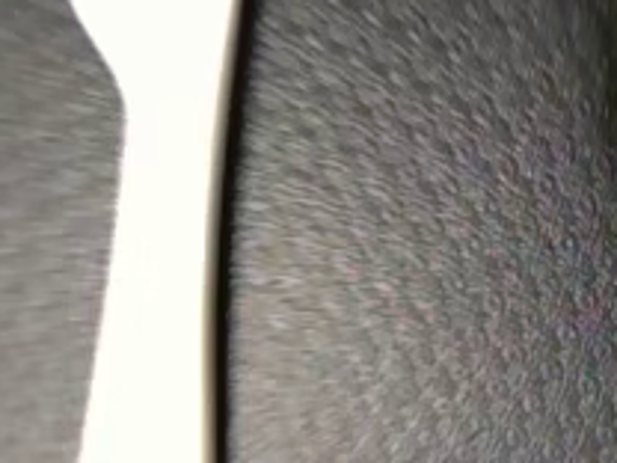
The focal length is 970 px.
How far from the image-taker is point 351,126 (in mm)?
141

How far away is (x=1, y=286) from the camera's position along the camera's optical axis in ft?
0.530

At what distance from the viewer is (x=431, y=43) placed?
13.5 cm

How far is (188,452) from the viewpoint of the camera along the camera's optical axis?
0.161 meters

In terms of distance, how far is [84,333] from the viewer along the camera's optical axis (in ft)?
0.527

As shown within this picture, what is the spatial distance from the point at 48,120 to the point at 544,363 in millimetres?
81

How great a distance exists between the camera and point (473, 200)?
140 millimetres

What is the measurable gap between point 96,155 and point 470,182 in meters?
0.055

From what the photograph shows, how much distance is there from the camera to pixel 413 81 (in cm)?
13.7

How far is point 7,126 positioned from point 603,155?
87 millimetres

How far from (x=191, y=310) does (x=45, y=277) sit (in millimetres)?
23

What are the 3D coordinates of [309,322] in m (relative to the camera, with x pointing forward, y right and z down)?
(0.151, 0.001, 0.014)

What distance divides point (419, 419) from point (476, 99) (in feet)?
0.168

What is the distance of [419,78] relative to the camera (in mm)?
137

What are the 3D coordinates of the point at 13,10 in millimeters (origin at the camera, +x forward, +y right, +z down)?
(149, -40, -31)

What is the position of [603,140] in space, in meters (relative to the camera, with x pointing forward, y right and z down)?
(0.132, 0.042, -0.013)

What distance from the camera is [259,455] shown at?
6.28 inches

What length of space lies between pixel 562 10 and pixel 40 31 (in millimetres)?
73
